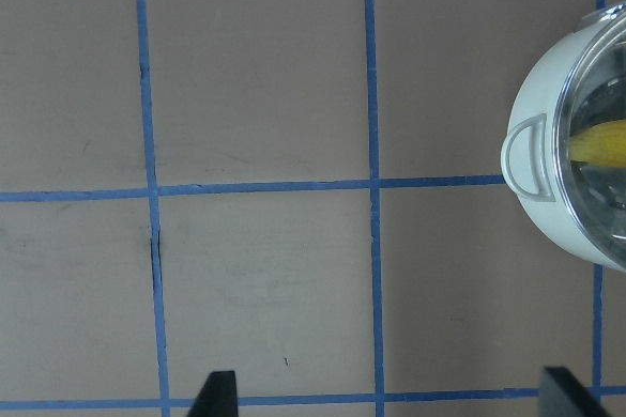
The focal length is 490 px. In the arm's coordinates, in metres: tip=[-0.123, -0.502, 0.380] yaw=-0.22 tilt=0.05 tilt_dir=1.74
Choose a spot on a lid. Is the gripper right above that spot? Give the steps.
Lid: at (619, 121)
Where the gripper would land: (364, 235)
Offset right in the image ≈ 0.231 m
Offset up in the image ≈ 0.112 m
Image right, in the arm's axes = (cos(yaw), sin(yaw)) = (cos(-0.22), sin(-0.22)) = (0.976, -0.218)
Image up, in the arm's axes = (-sin(yaw), cos(yaw)) = (0.218, 0.976)
Move = offset right × image right + offset up × image up = 0.231 × (0.976, -0.218) + 0.112 × (0.218, 0.976) = (0.250, 0.059) m
Goal = tip + move = (-0.123, -0.502) + (0.250, 0.059) = (0.127, -0.443) m
Length of the move = √(0.250² + 0.059²) = 0.257 m
Lined up (within 0.02 m)? 0.257 ≥ 0.02, so no
